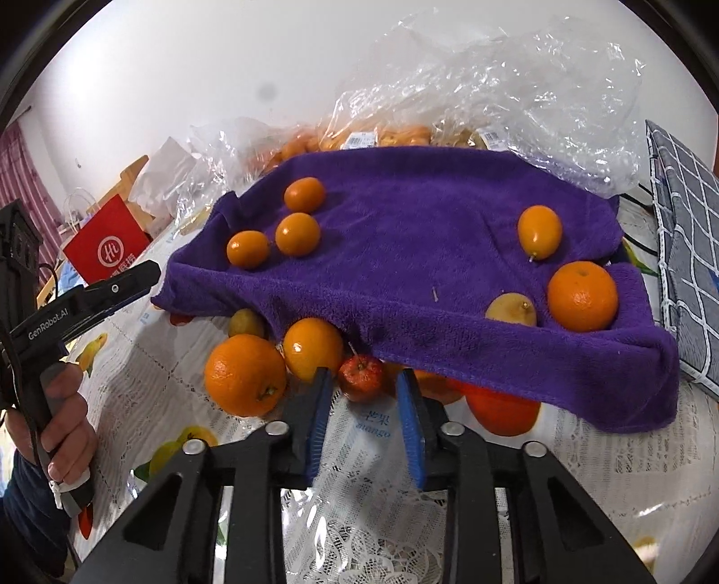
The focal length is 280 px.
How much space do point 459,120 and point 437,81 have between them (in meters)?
0.080

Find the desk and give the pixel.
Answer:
(584, 471)

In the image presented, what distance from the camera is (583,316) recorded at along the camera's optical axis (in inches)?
4.04

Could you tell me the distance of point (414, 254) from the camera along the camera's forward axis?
0.184 meters

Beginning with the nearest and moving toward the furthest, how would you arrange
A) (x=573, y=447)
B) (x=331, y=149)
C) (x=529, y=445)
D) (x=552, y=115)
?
(x=529, y=445) → (x=573, y=447) → (x=552, y=115) → (x=331, y=149)

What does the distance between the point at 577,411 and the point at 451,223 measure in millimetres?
155

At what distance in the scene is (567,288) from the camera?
0.362 ft

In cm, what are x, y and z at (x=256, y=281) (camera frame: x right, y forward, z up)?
(-6.0, 14.6, 1.4)

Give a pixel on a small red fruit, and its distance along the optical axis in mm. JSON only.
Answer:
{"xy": [360, 375], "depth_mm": 123}

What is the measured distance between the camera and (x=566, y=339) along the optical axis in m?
0.086

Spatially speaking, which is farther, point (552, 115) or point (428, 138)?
point (428, 138)

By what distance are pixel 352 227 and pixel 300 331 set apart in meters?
0.119

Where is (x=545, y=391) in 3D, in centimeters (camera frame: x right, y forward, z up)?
(8.2, 10.2, -3.8)

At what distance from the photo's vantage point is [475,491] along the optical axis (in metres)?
0.051

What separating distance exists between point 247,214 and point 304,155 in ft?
0.359

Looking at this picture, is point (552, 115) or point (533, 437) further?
point (552, 115)

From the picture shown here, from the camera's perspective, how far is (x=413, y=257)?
0.182m

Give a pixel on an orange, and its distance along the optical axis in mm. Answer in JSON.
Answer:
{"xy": [245, 375], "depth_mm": 113}

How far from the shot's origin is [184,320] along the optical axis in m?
0.199

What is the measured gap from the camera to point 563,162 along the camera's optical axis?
0.561ft
